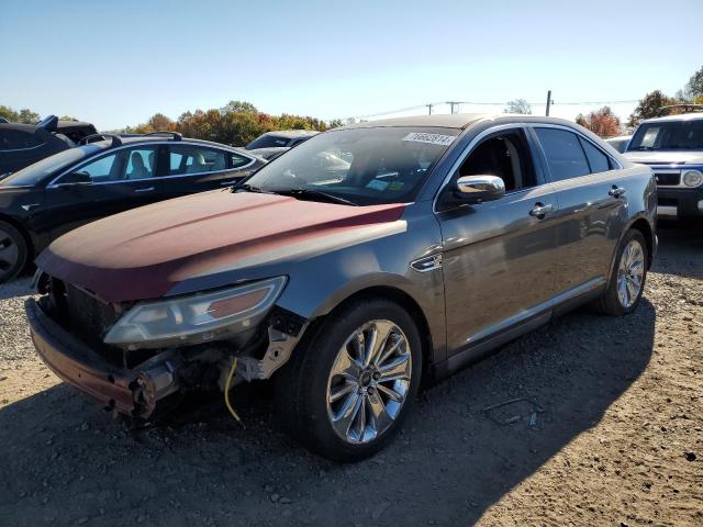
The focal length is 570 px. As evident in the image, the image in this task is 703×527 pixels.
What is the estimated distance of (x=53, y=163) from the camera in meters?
6.66

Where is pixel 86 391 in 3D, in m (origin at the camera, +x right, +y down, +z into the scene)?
(-1.18, 0.57, 2.52)

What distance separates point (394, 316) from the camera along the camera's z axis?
2766 millimetres

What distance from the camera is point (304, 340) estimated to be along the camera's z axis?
2502 mm

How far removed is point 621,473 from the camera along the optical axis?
2736mm

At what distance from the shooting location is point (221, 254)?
97.1 inches

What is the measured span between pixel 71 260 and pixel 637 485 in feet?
9.45

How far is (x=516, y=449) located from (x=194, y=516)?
1610 mm

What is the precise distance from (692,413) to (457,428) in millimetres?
1408

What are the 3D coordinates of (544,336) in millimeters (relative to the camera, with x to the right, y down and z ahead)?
(1501, 569, 4410)

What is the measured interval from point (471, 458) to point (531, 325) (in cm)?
115

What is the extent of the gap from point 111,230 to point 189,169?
437 cm

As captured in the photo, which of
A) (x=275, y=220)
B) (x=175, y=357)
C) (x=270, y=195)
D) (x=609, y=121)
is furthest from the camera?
(x=609, y=121)

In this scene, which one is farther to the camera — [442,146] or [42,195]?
[42,195]

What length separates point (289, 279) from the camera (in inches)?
95.5

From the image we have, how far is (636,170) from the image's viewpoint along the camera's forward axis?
477 cm

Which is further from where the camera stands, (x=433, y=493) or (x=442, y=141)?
(x=442, y=141)

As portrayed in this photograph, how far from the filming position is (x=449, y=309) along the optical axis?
9.97 ft

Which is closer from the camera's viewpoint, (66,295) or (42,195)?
(66,295)

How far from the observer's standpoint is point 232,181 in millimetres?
7590

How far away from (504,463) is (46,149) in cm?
852

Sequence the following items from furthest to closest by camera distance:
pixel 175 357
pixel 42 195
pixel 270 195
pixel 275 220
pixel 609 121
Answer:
pixel 609 121 > pixel 42 195 > pixel 270 195 > pixel 275 220 > pixel 175 357

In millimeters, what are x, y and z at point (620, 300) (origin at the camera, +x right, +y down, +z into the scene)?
(2206, 302, 4652)
